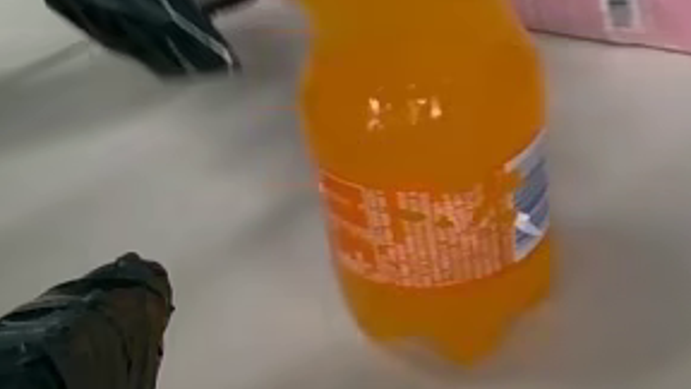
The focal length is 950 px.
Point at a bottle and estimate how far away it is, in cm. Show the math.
Pixel: (416, 123)
Endpoints: (308, 41), (518, 16)
Apparent size = √((518 − 308)² + (41 − 16)²) = 211 px
True size ≈ 4.8 cm
Depth = focal length × true size / apparent size = 950 × 4.8 / 211 = 21.6 cm
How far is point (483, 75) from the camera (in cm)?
20.9
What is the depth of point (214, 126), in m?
0.35
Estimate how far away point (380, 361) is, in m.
0.25
